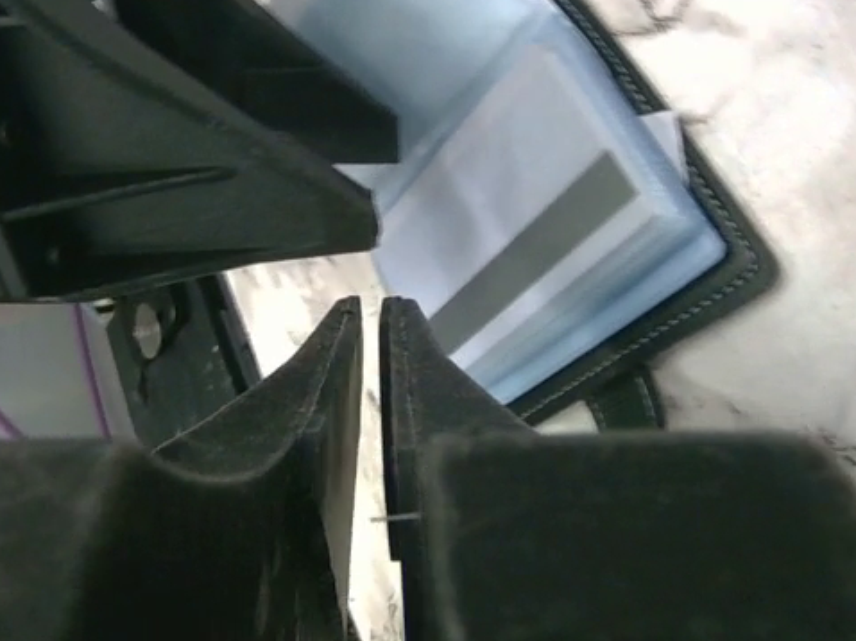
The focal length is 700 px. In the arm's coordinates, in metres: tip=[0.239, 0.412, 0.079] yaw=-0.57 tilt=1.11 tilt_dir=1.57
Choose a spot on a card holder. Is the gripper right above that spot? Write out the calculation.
Card holder: pixel (607, 378)
Where the gripper would land: (509, 295)
Offset right in the picture ≈ 0.021 m
Offset up in the picture ≈ -0.020 m
Picture right, in the arm's axes = (cos(yaw), sin(yaw)) = (cos(-0.57), sin(-0.57)) = (0.842, -0.540)
Picture up, in the arm's axes = (-sin(yaw), cos(yaw)) = (0.540, 0.842)
Move = offset right × picture right + offset up × picture up = 0.021 × (0.842, -0.540) + (-0.020) × (0.540, 0.842) = (0.007, -0.028) m
Goal = tip + move = (0.239, 0.412) + (0.007, -0.028) = (0.246, 0.384) m
Length of the move = √(0.007² + (-0.028)²) = 0.029 m
Lined up (within 0.02 m)? 0.029 ≥ 0.02, so no
